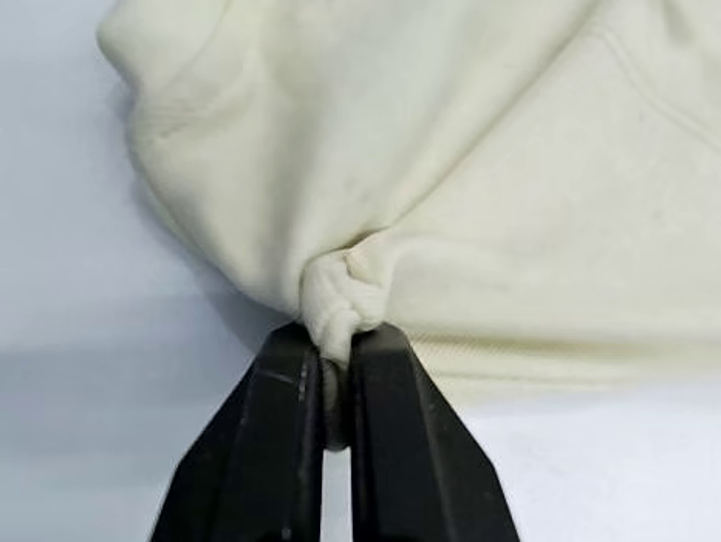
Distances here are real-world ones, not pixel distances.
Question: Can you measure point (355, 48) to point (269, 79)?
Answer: 1.9 cm

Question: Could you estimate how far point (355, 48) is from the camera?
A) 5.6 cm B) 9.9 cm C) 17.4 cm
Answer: B)

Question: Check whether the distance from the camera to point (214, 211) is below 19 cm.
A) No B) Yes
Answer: B)

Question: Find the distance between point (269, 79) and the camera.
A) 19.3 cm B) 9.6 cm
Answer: B)

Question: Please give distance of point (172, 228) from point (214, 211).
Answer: 1.1 cm

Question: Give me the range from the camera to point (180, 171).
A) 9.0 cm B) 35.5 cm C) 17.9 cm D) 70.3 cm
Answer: A)

